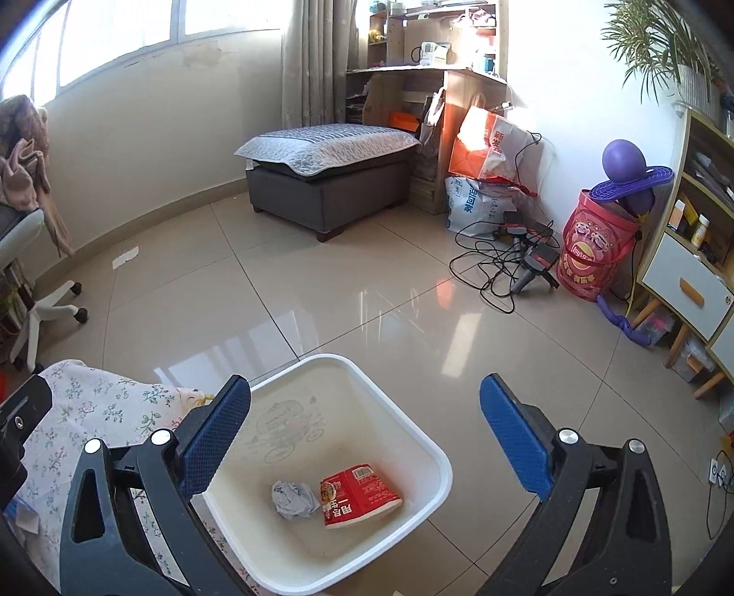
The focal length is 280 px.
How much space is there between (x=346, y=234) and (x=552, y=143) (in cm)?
97.0

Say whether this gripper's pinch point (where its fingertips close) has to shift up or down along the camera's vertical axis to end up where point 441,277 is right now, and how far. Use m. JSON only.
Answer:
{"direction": "up", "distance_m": 0.108}

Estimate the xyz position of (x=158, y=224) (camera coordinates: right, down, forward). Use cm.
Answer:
(-121.6, -44.0, 127.9)

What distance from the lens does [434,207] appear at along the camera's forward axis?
1.24 meters

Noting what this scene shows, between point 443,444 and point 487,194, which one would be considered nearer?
point 443,444

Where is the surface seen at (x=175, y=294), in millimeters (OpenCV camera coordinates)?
(-672, -20, 824)

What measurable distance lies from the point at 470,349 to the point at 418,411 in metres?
0.22

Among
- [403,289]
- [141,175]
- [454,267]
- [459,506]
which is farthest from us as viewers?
[141,175]

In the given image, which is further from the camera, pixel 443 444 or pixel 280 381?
pixel 443 444

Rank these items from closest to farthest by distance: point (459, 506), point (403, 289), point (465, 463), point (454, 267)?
point (459, 506) < point (465, 463) < point (403, 289) < point (454, 267)

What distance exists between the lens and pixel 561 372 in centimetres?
59.6

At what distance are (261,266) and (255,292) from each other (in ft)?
0.47

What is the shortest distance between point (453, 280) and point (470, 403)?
0.44 m

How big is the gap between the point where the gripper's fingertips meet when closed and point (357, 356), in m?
0.54

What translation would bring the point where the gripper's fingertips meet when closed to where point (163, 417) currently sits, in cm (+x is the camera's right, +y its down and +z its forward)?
(-25.2, 10.9, 12.9)

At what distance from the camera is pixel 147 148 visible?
1.03m

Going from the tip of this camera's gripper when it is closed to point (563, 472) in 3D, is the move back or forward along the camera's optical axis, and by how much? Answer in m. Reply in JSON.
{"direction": "back", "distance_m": 0.081}

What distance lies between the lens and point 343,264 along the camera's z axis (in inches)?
37.07

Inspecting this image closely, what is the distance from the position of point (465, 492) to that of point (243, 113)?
190.6cm

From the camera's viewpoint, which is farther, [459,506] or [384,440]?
[459,506]

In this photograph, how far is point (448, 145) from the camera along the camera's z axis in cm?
105.1

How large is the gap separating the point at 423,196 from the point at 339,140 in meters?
0.52

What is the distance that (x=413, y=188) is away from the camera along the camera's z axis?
1278 millimetres

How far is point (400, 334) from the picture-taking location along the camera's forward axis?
71.3cm

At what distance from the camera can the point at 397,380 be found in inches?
23.94

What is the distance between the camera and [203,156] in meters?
1.29

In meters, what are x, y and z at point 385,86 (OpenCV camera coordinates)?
(0.102, -1.229, 1.288)
